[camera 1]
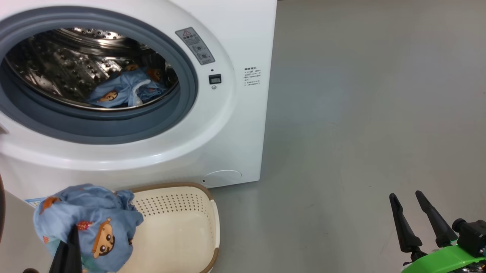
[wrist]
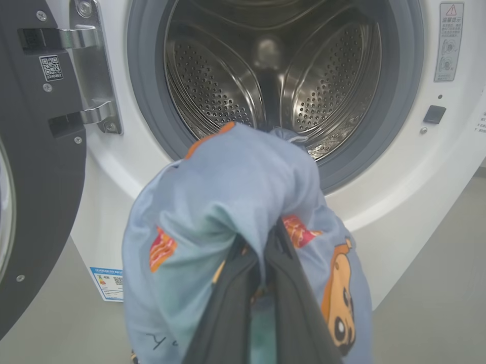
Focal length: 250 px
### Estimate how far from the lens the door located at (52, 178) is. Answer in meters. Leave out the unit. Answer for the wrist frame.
0.249

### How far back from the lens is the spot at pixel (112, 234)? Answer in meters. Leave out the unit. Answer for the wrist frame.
0.397

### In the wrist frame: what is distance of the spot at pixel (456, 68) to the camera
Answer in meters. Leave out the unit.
0.249

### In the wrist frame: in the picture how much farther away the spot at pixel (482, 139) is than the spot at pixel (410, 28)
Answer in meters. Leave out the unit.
0.049

